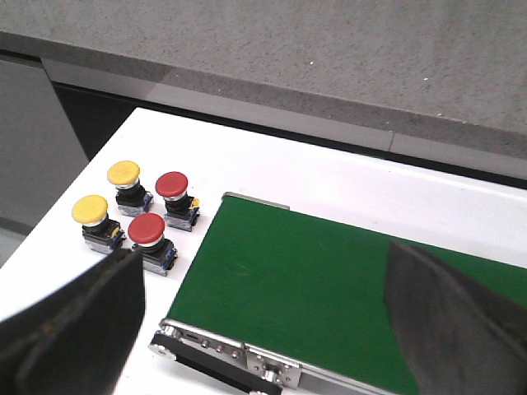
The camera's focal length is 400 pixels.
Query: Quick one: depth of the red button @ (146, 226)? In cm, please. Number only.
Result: 43
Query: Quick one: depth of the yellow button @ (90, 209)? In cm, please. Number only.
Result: 44
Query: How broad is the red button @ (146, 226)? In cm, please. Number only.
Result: 4
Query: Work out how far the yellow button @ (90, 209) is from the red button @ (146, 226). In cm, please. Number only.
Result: 7
